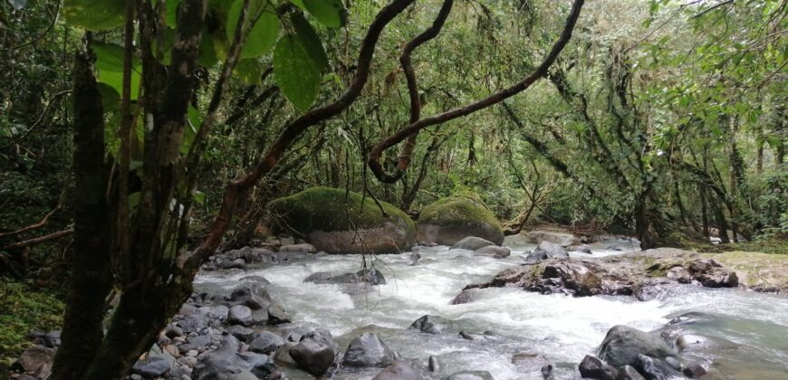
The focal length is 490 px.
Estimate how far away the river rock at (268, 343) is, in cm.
406.2
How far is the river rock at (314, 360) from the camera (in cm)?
364.1
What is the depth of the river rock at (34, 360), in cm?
255.7
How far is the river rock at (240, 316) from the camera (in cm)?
475.4
